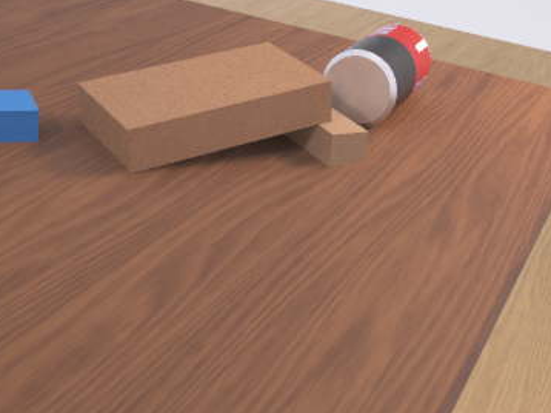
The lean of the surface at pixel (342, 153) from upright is 0°.
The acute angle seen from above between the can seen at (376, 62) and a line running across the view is 67°.
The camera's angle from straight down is 66°.
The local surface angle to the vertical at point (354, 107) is 0°.
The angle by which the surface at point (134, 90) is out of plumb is 80°.
